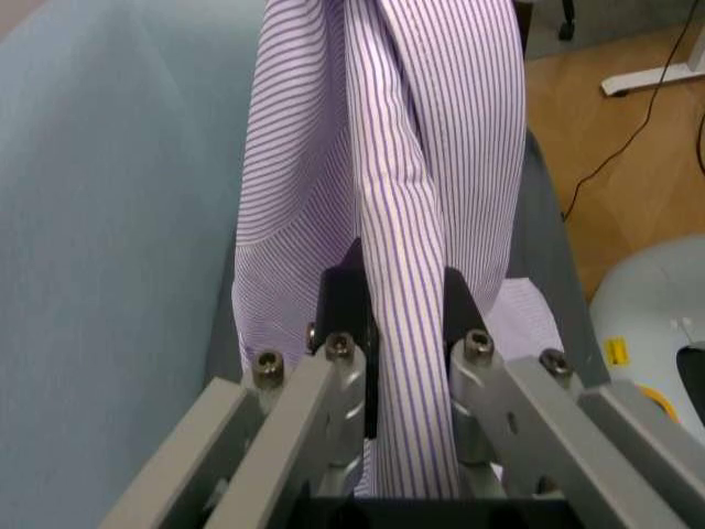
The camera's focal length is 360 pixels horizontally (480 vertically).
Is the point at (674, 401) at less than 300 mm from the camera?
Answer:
No.
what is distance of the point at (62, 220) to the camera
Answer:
415 mm.
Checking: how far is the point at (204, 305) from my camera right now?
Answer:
648 mm.
